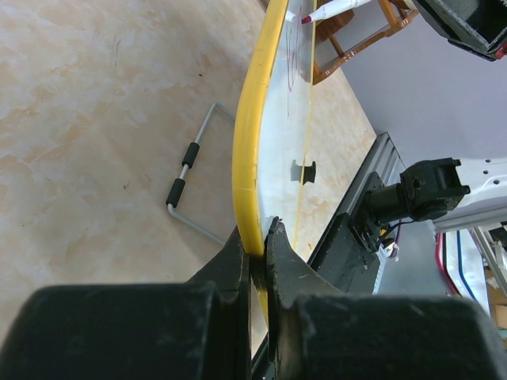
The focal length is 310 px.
Q1. what is distance of the marker near (x=326, y=12) to the camera
I need it in centimeters.
A1. approx. 18.9 cm

Q2. Under 9 cm from my fingertips to the metal stand near (x=177, y=190)? Return a boolean.
A2. false

Q3. am I lined up on the marker near (x=326, y=12) to within 4 cm
Return a boolean.
A3. false

